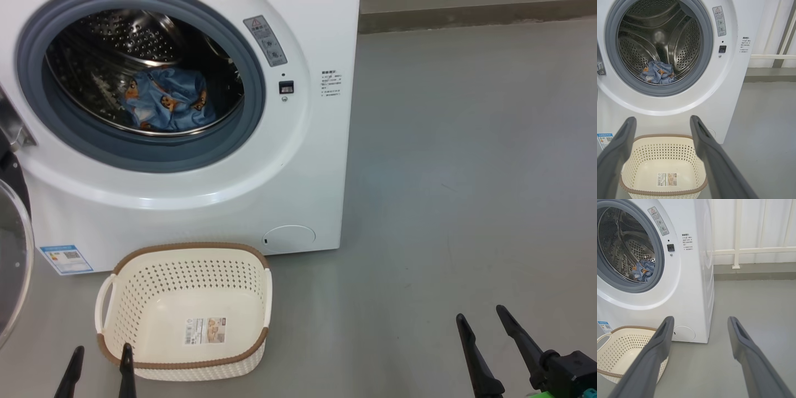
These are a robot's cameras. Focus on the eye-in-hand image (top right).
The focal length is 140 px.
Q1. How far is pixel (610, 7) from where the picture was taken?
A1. ~28.3 cm

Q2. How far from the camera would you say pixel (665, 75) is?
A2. ~53.2 cm

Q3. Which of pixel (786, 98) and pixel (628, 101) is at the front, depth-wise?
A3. Pixel (628, 101)

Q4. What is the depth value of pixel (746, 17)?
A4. ~38.3 cm

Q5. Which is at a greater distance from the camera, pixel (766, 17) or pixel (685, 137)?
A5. Pixel (766, 17)

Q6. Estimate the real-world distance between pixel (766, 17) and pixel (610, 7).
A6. ~123.5 cm

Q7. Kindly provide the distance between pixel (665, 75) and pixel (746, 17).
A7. ~32.1 cm

